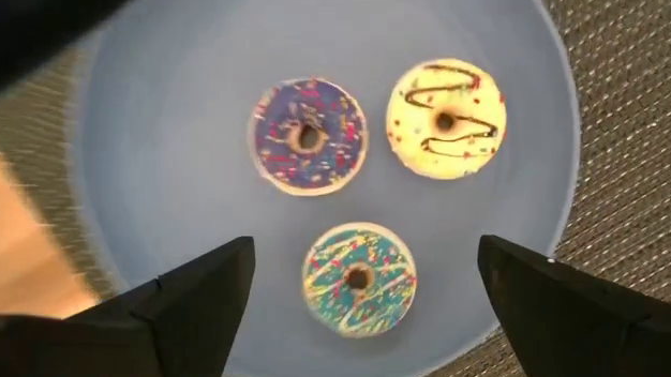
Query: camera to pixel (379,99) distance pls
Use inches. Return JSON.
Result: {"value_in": 6.3}
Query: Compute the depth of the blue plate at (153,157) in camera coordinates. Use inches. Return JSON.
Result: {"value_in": 6.1}
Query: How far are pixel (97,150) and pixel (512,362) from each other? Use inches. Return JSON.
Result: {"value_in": 8.9}
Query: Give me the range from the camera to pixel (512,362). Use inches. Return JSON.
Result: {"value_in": 6.8}
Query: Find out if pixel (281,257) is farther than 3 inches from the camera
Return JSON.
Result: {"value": true}
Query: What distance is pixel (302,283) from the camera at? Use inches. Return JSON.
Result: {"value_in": 6.3}
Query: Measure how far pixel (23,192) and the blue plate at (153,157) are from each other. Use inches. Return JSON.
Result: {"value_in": 3.0}
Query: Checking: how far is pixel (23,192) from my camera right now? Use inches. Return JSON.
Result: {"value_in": 6.8}
